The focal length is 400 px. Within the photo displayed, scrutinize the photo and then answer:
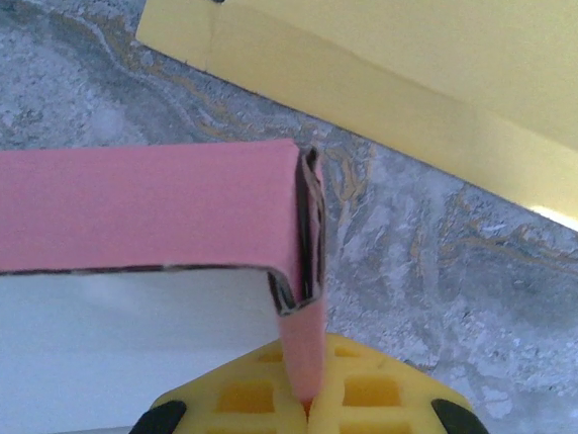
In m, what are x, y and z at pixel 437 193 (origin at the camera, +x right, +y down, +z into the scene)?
(0.061, -0.010, 0.160)

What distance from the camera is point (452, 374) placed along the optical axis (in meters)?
0.17

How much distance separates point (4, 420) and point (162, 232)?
0.15 m

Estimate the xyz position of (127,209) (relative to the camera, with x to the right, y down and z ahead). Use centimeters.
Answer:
(-2.3, -0.1, 5.6)

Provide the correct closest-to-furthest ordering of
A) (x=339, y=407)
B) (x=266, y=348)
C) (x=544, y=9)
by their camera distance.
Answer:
(x=339, y=407), (x=266, y=348), (x=544, y=9)

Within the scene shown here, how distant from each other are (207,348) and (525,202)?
137mm

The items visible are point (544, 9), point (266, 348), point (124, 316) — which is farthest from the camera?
point (544, 9)

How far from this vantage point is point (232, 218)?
0.176ft

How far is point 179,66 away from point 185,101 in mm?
14

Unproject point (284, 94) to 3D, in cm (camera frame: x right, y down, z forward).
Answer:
(-0.2, -4.7, 15.0)

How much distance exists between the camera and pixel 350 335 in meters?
0.16

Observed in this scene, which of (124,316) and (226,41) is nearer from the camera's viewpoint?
(124,316)

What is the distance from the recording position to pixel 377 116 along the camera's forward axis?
15.1cm

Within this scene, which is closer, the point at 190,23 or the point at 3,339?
the point at 3,339

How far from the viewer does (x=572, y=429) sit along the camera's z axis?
17.1cm

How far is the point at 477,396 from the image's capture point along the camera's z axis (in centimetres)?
16.7

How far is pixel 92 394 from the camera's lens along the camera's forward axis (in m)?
0.14

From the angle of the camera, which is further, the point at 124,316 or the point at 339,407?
the point at 124,316

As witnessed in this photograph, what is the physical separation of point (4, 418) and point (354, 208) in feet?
0.51

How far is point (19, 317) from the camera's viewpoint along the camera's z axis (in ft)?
0.37

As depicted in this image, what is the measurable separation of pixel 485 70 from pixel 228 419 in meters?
0.14

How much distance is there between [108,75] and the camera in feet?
0.49

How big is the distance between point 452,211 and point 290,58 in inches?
3.51
